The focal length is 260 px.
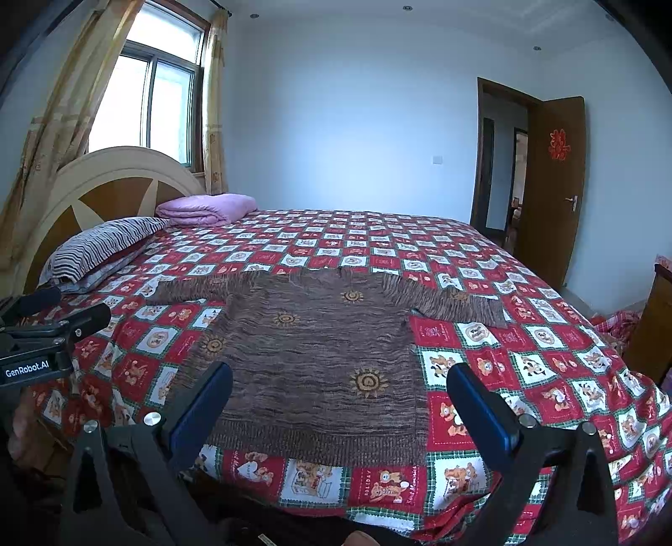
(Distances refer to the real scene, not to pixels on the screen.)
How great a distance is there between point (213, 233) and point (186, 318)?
2.555ft

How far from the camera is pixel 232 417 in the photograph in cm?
30.0

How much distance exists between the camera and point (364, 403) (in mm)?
329

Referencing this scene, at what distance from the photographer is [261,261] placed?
0.79m

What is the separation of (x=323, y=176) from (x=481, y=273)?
6.538 ft

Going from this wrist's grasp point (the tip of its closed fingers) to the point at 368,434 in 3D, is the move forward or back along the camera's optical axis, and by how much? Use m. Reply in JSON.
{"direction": "forward", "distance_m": 0.162}

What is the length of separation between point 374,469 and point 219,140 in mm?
2267

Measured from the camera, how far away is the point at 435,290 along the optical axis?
633mm

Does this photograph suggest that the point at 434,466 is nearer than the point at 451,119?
Yes

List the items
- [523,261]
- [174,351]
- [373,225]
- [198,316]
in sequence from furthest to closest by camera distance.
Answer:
[523,261] → [373,225] → [198,316] → [174,351]

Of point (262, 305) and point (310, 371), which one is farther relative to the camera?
point (262, 305)

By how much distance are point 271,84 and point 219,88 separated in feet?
2.17

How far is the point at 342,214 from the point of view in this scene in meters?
1.54

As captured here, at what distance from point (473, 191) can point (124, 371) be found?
113.42 inches

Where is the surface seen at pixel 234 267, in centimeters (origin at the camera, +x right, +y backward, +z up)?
(-32.0, -74.7, 6.5)

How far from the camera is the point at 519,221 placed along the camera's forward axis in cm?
254.7

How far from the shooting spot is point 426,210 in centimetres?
240.6

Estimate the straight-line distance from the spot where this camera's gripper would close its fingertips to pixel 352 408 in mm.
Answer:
231

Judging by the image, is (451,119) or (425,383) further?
(451,119)

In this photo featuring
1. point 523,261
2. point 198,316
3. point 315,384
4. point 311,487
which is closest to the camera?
point 311,487

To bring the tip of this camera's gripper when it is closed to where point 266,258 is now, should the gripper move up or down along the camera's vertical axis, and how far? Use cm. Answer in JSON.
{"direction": "up", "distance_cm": 13.4}

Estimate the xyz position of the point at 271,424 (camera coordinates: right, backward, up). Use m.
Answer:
(-0.088, -0.297, -0.178)

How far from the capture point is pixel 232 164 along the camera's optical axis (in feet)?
7.51

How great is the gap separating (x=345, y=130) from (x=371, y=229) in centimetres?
156.8

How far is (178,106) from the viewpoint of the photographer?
137.1 centimetres

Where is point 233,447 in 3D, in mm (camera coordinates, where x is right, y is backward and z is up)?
(-137, -272, -208)

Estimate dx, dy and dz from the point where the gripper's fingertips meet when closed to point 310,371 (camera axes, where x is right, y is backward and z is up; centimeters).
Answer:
(-4.3, -24.7, -8.9)
